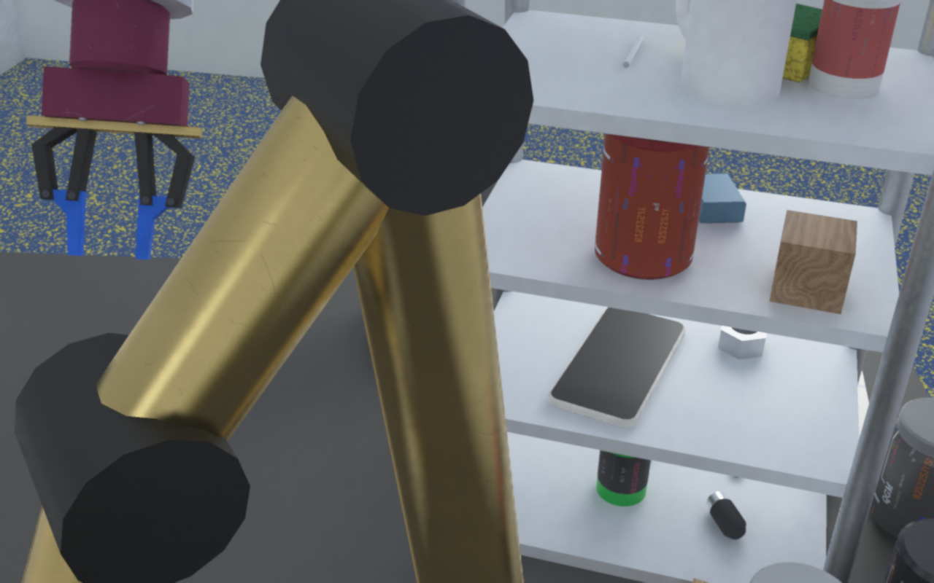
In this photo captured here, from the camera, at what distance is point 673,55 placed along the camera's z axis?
79.7cm

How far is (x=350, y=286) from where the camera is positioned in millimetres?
1301

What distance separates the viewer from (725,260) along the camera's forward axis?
81.2 cm

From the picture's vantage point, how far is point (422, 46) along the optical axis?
343 millimetres

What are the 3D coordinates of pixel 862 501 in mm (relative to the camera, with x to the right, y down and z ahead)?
(292, 155, 795)

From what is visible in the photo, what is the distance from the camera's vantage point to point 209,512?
409mm

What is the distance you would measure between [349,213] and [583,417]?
52.2cm

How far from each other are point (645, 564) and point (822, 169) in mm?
2881

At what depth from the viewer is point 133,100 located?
2.099 feet

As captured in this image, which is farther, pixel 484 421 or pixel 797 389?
pixel 797 389

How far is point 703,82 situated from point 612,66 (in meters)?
0.080

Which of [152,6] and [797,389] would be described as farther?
[797,389]

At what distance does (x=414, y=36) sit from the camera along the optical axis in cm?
34.0

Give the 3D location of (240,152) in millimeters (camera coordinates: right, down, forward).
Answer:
(-755, -463, 3578)

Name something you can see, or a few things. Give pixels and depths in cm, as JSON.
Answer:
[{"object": "nut", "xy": [741, 342], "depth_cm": 92.5}, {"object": "cube", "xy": [814, 261], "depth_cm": 73.8}]

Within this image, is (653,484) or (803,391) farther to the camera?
(653,484)

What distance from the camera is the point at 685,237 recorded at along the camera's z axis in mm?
772

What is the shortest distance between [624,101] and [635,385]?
0.876 feet
